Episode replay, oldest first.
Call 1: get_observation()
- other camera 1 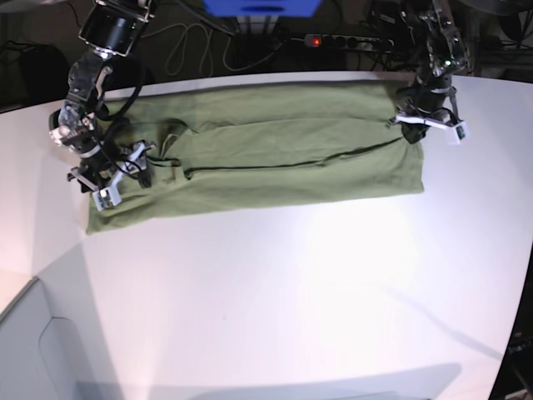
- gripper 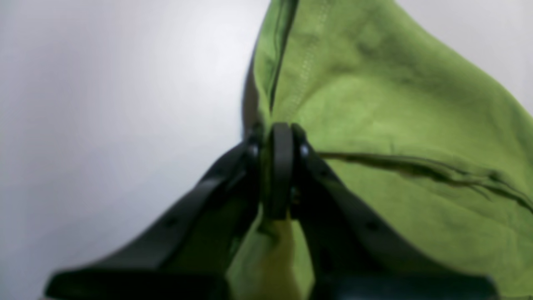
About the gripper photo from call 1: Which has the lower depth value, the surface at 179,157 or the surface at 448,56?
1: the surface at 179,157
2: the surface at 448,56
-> 1
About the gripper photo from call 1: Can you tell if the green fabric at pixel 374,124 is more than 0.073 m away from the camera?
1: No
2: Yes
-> 2
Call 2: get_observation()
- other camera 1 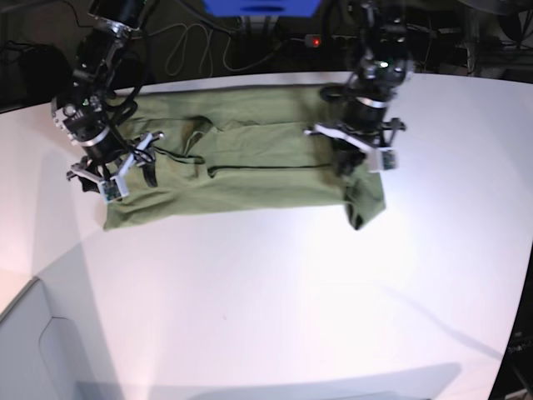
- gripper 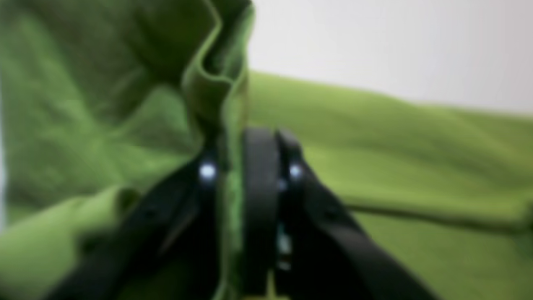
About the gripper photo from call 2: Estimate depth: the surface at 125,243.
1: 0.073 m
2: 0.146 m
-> 1
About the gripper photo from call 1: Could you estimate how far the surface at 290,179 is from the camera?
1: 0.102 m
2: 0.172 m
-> 1
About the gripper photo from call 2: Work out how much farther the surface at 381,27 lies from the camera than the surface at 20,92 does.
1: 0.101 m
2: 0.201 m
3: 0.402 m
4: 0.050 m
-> 1
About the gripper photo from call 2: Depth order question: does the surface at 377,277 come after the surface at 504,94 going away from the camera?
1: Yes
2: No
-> 2
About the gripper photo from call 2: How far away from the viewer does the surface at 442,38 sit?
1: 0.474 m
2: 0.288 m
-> 2
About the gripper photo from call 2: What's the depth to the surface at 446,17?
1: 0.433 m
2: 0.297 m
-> 2
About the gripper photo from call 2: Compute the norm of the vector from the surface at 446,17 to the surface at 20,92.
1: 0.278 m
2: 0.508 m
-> 1
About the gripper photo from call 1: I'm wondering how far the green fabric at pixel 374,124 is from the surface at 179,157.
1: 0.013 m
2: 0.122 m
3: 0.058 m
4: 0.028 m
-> 2
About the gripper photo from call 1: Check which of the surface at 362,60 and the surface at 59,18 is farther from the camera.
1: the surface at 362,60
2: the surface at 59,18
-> 1
